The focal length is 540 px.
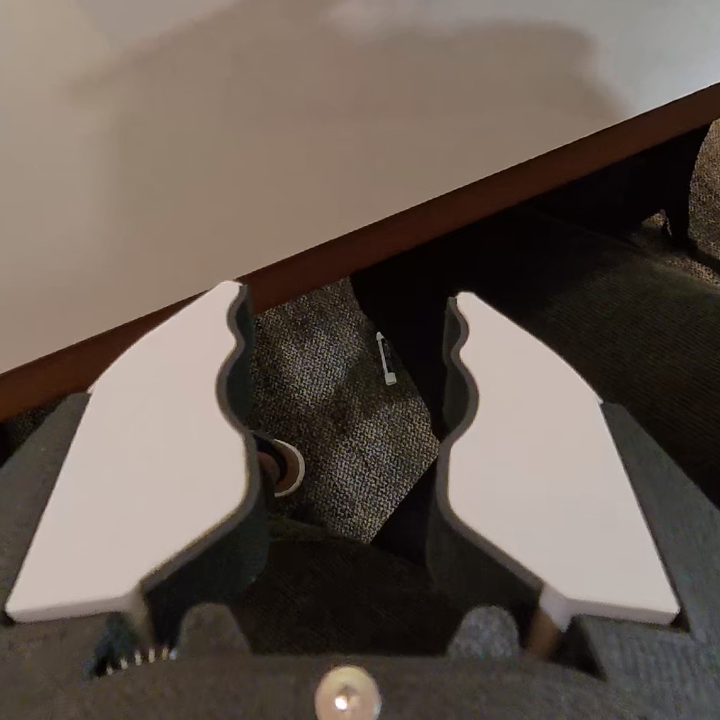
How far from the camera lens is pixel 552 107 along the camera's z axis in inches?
8.79

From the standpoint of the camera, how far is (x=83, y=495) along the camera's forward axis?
0.248 ft

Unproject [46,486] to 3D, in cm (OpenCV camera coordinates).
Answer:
(-4.4, 1.7, 7.7)

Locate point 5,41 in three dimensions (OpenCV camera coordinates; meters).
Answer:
(-0.153, -0.139, 0.227)

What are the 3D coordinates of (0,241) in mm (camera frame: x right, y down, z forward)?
(-129, -44, 193)

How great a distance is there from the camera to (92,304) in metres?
0.19

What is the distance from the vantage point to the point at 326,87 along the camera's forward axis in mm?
224

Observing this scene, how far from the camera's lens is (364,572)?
226mm

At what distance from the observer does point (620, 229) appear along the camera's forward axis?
100.5 centimetres

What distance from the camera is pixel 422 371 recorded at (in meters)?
0.30

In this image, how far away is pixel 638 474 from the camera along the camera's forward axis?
79 mm

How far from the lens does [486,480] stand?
0.08 metres

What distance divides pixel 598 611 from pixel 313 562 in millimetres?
184
